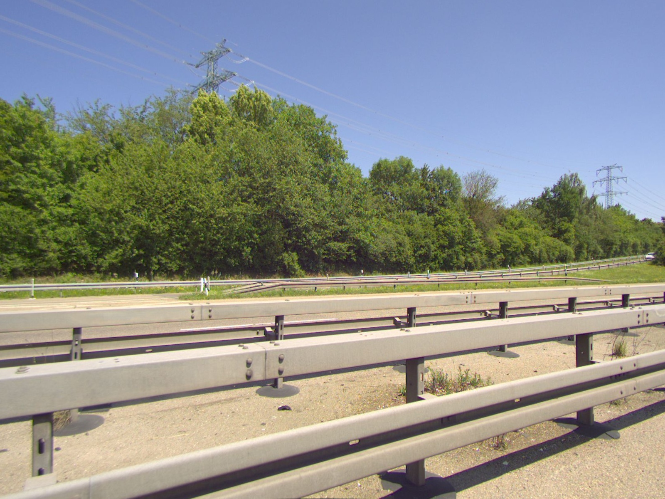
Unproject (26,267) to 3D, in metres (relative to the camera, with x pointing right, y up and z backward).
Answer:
(-19.60, -1.10, -25.95)

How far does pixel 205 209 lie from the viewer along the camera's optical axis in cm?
3173

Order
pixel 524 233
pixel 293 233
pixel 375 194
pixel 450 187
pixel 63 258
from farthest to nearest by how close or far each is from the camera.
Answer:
1. pixel 524 233
2. pixel 450 187
3. pixel 375 194
4. pixel 293 233
5. pixel 63 258

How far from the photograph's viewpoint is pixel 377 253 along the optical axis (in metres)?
44.9

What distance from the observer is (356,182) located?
46.1 metres

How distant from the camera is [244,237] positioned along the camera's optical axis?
3437 centimetres

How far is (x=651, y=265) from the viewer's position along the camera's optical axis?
63.9 m

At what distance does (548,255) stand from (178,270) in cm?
6541

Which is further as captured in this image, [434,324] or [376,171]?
[376,171]

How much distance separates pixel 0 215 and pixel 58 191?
15.7ft

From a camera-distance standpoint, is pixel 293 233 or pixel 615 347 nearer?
pixel 615 347

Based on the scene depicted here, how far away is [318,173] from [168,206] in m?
17.2

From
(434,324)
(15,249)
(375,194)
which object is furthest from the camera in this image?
(375,194)

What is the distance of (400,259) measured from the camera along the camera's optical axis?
156ft

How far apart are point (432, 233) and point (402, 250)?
233 inches

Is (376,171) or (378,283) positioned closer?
(378,283)

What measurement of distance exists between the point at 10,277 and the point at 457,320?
28808 millimetres

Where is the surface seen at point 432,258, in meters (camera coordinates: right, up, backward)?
(12.57, -1.11, -51.83)

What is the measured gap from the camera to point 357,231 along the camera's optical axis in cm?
4273

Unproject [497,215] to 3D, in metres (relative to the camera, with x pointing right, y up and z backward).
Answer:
(27.10, 5.41, -67.59)

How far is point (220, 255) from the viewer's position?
34.7 meters

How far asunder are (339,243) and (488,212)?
3083 centimetres

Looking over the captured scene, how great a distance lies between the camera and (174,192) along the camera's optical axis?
30148 mm
